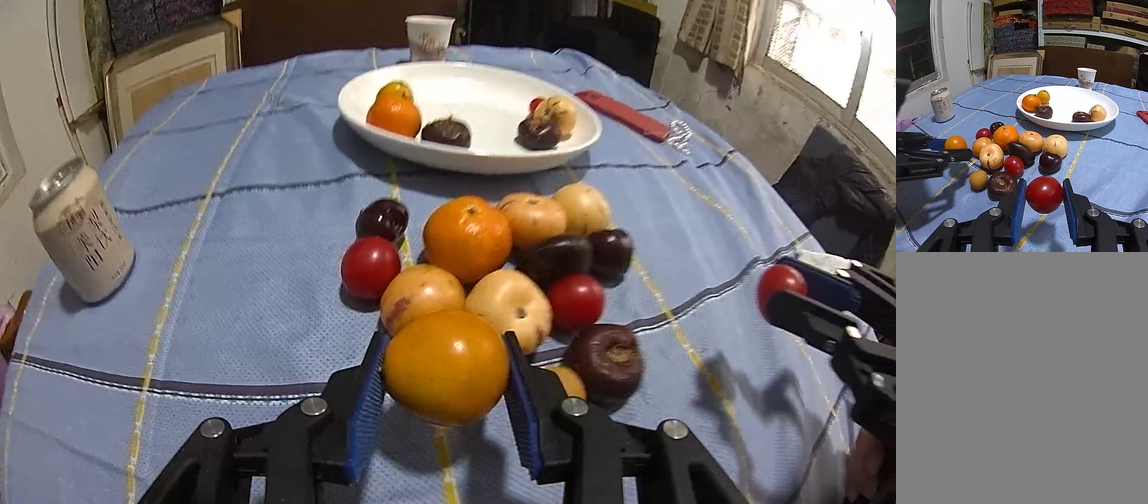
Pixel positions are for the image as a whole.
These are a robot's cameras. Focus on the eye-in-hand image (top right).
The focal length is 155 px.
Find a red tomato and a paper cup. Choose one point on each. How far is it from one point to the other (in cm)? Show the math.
Red tomato: pixel (1044, 194), depth ≈ 10.5 cm
Paper cup: pixel (1086, 78), depth ≈ 51.1 cm
Offset in the image plane ≈ 31.3 cm
Depth offset = 51.1 - 10.5 = 40.6 cm
Total distance = √(offset in the image plane² + depth offset²) = √(31.3² + 40.6²) = 51.3 cm
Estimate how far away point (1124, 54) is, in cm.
103.1
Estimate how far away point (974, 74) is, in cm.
144.2
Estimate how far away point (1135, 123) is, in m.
0.36
